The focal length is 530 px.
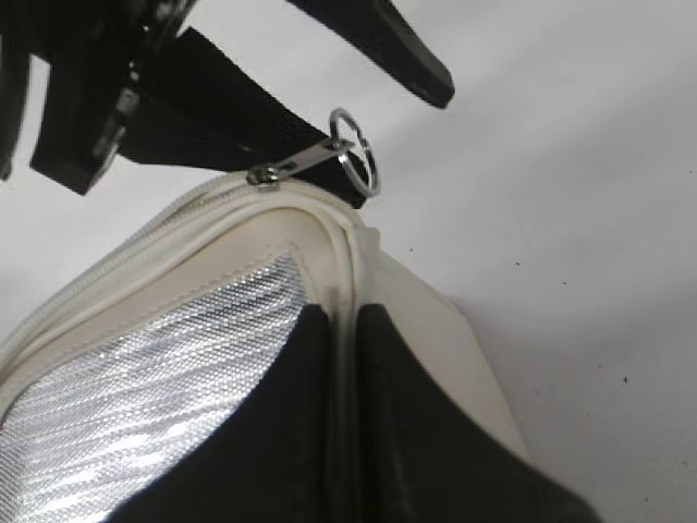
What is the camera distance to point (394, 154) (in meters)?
0.280

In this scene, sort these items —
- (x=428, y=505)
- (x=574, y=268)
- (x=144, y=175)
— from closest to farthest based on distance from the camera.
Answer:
(x=428, y=505)
(x=574, y=268)
(x=144, y=175)

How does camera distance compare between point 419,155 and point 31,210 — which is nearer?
point 419,155

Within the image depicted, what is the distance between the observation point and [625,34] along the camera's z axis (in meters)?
0.247

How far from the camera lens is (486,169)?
0.837 feet

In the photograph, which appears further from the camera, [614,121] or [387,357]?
[614,121]

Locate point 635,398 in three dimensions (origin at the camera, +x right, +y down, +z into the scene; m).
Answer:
(0.105, 0.058, 0.199)

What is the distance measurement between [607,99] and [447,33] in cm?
9.4

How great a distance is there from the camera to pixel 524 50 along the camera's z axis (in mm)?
267

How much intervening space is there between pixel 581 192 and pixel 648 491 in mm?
118

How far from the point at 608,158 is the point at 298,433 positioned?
208mm

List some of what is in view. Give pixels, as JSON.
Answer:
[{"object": "ring", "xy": [356, 163]}]

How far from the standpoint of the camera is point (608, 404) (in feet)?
0.664

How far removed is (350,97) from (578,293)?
16.3 cm

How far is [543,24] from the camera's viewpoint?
0.267 metres

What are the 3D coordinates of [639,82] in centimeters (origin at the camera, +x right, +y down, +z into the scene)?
(12.7, -7.0, 23.7)

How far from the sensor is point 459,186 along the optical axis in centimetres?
25.8

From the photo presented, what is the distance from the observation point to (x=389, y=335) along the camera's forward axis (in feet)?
0.333
